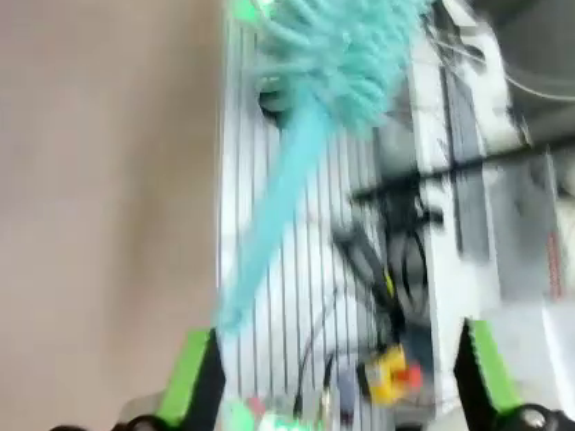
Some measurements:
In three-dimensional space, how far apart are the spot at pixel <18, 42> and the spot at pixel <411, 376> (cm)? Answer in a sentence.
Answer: It comes to 75.7 centimetres.
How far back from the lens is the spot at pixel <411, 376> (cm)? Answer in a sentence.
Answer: Its depth is about 81.4 centimetres.
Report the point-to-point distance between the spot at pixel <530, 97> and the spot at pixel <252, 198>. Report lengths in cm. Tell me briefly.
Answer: Close to 236.9 centimetres.
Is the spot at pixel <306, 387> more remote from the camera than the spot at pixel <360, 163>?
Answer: No
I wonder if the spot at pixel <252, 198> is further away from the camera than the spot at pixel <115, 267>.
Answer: Yes
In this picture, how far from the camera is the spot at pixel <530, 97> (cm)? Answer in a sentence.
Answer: The camera is 254.8 centimetres from the spot at pixel <530, 97>.
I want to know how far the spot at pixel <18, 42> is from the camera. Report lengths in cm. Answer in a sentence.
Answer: It's about 39.4 centimetres away.
